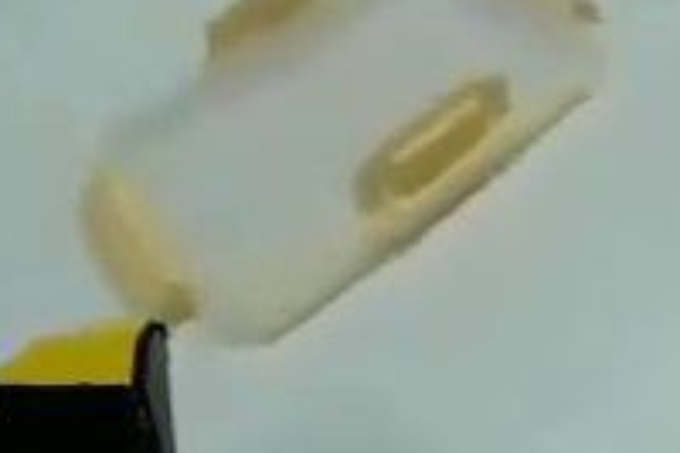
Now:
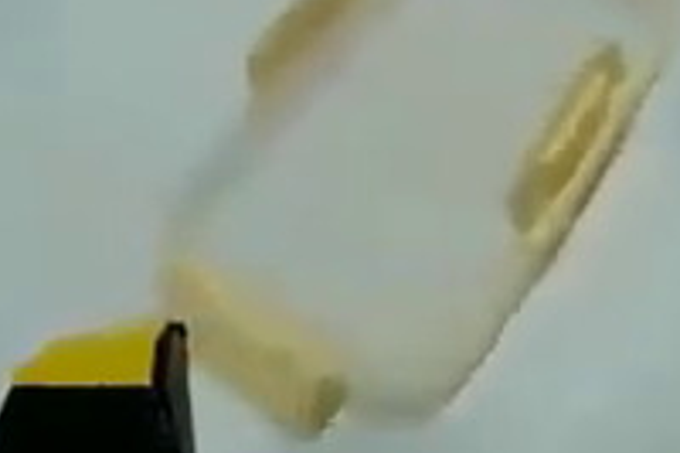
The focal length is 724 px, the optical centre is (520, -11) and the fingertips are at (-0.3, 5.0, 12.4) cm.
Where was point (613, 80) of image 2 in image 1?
[492, 107]
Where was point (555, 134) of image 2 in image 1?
[412, 139]
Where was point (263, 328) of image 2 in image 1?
[149, 237]
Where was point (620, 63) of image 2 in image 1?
[503, 94]
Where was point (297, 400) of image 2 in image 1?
[153, 296]
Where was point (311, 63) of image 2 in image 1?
[267, 41]
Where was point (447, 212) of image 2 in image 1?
[328, 189]
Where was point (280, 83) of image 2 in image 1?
[235, 51]
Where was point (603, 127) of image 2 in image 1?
[478, 147]
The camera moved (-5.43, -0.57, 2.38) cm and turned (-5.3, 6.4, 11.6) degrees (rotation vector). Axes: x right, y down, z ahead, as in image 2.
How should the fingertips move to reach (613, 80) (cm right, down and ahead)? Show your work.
In image 1: (492, 107)
Lens distortion: small
Without the rotation = (492, 107) rotated by (5.3, -6.4, -11.6) degrees = (429, 52)
Disparity in x = 429 − 613 = -184 px
Pixels from centre = 429 − 520 = -91 px
Depth = (focal length × move right − pixels from centre × move ahead) / disparity = (724 × (-5.43) − (-91) × 2.38) / (-184) = (-3931.32 − (-216.58)) / (-184) = -3714.74 / (-184) = 20.2 cm
Right of the camera = (x − centre x) × depth / focal length = (613 − 520) × 20.2 / 724 = 2.6 cm
Down from the camera = (y − centre y) × depth / focal length = (80 − (-11)) × 20.2 / 724 = 2.5 cm
From the fingertips = (right, down, depth) − fingertips = (2.6, 2.5, 20.2) − (-0.3, 5.0, 12.4) = (2.9, -2.5, 7.8) cm
Between the fingers? no
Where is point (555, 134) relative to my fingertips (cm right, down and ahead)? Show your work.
In image 1: (412, 139)
Lens distortion: small
Without the rotation = (412, 139) rotated by (5.3, -6.4, -11.6) degrees = (357, 100)
Disparity in x = 357 − 555 = -198 px
Pixels from centre = 357 − 520 = -163 px
Depth = (focal length × move right − pixels from centre × move ahead) / disparity = (724 × (-5.43) − (-163) × 2.38) / (-198) = (-3931.32 − (-387.94)) / (-198) = -3543.38 / (-198) = 17.9 cm
Right of the camera = (x − centre x) × depth / focal length = (555 − 520) × 17.9 / 724 = 0.9 cm
Down from the camera = (y − centre y) × depth / focal length = (134 − (-11)) × 17.9 / 724 = 3.6 cm
From the fingertips = (right, down, depth) − fingertips = (0.9, 3.6, 17.9) − (-0.3, 5.0, 12.4) = (1.2, -1.4, 5.5) cm
Between the fingers? no
